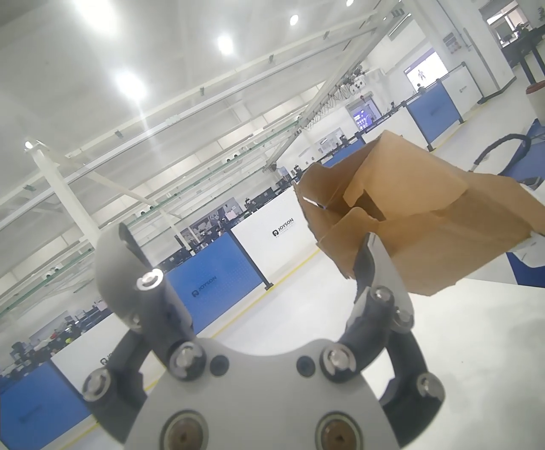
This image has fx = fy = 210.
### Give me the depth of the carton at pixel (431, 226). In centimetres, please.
approximately 11 cm

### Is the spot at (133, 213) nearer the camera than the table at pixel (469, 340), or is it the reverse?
the table at pixel (469, 340)

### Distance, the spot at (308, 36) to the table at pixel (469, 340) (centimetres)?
approximately 620 cm

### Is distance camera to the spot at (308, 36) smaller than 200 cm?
no

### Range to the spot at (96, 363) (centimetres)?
approximately 259 cm

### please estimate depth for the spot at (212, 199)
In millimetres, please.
approximately 5846 mm

